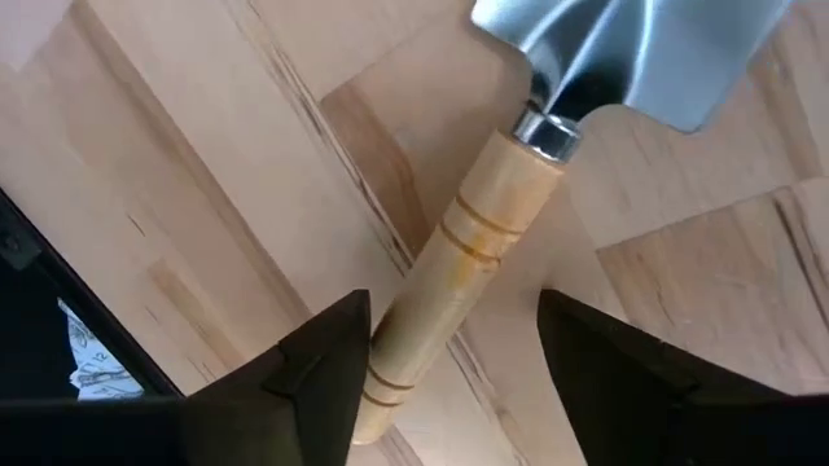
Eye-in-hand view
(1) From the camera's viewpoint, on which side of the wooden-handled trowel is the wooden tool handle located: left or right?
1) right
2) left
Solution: 2) left
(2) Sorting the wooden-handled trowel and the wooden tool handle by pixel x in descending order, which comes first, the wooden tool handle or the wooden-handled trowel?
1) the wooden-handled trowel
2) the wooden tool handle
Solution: 1) the wooden-handled trowel
